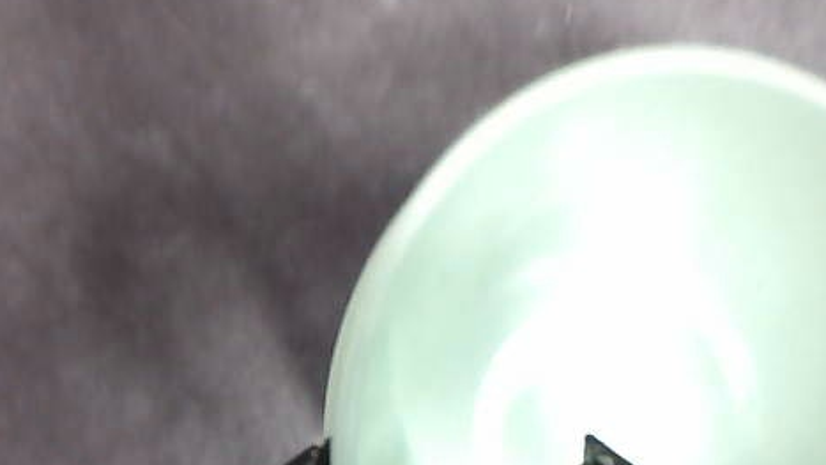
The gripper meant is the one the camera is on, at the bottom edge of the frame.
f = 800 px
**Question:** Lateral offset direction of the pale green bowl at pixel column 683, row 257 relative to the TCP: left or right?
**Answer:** Right

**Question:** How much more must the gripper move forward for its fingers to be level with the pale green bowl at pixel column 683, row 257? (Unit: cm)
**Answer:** About 7.2 centimeters

